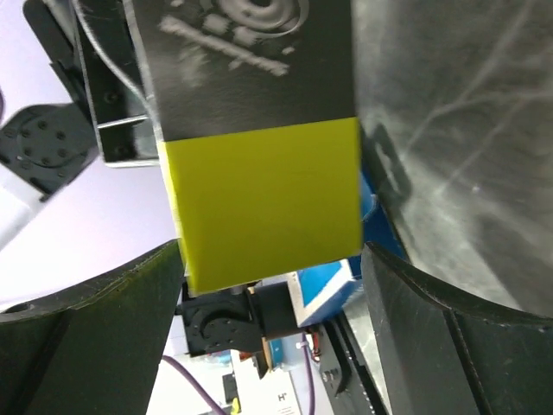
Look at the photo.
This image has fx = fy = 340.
### how far from the box located at 248,82 are the gripper tips right now
81 millimeters.

